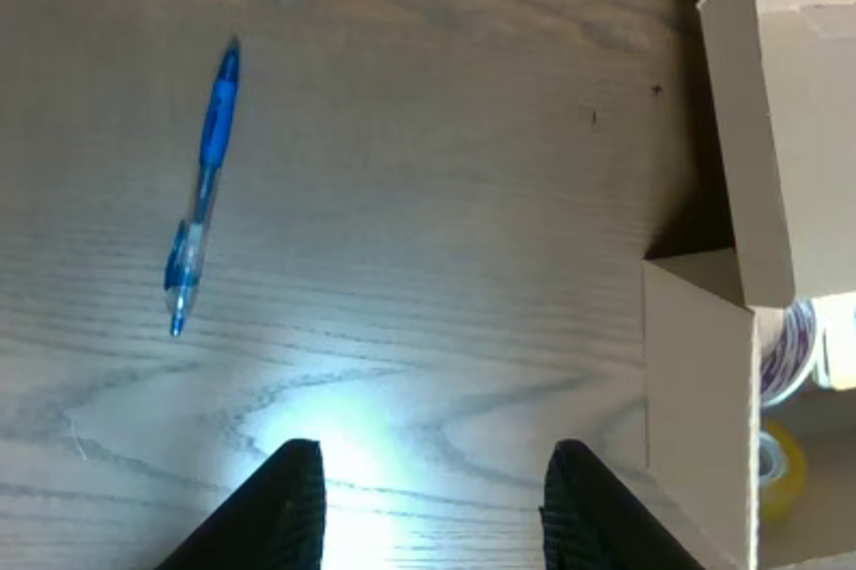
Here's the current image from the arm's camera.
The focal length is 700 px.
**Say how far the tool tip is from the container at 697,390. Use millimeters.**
The gap is 293 millimeters.

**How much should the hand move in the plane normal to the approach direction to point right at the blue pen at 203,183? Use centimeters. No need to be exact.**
The sideways and vertical offset from the gripper's axis to the blue pen at 203,183 is 11 centimeters to the left and 6 centimeters down.

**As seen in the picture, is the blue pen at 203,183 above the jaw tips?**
Yes.

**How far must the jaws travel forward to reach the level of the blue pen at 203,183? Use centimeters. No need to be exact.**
Roughly 24 centimeters.

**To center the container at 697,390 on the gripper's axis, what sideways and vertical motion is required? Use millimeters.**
The gripper should go 136 millimeters to the right and 155 millimeters down.

